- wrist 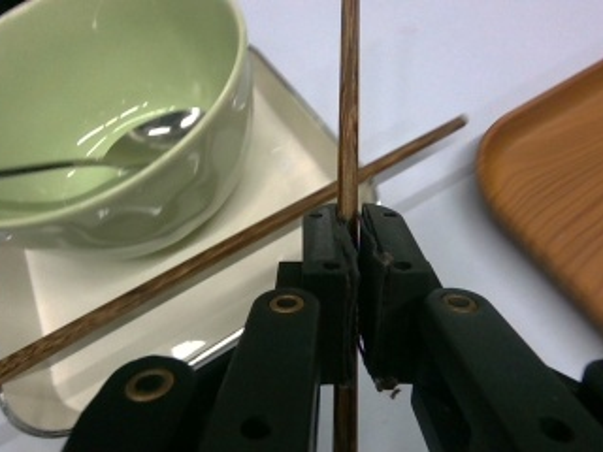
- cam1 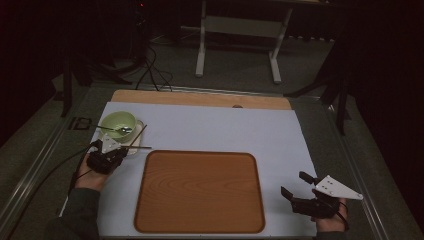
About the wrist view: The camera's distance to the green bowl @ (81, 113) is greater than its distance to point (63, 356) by 3.2 centimetres.
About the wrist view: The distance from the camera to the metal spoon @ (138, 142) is 17.5 centimetres.
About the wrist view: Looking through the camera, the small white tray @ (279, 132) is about 19.6 centimetres away.
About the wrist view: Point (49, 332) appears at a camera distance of 16.6 centimetres.
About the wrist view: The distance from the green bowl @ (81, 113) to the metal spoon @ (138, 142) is 3.9 centimetres.
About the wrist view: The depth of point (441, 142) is 17.9 centimetres.
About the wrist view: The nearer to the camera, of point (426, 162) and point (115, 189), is point (115, 189).
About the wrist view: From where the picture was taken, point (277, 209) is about 17.5 centimetres away.
